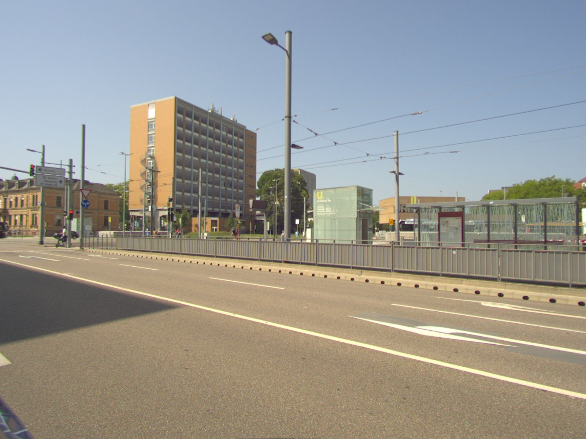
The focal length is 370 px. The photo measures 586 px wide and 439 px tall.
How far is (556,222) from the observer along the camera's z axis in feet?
57.7

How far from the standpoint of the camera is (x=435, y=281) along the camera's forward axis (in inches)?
403

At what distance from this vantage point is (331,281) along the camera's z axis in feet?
37.2

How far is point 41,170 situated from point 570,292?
32.1 m

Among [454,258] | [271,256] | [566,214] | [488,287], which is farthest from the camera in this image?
[566,214]

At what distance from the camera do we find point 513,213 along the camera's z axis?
18.7 metres

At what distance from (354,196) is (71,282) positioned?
18502 millimetres

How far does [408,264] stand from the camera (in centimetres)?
1091

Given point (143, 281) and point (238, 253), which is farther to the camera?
point (238, 253)

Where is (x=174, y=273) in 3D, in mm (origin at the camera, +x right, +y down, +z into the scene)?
(-4095, 1824, 12507)

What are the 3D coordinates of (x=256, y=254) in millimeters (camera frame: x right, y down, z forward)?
(-1472, 1380, 14884)

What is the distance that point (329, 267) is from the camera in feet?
42.6

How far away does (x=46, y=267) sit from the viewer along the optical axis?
13.2 meters

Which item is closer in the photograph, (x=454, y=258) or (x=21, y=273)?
(x=454, y=258)

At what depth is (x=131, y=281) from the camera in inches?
391

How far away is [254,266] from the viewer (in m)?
14.7

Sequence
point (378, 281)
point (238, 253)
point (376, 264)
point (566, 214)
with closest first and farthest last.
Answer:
1. point (378, 281)
2. point (376, 264)
3. point (238, 253)
4. point (566, 214)

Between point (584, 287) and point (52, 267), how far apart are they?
1663cm

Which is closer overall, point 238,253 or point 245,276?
point 245,276

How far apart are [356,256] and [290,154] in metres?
4.84

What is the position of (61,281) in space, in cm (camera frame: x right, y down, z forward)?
(-627, 164, 971)

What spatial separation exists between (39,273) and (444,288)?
12.1 metres

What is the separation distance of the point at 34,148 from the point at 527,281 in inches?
1242
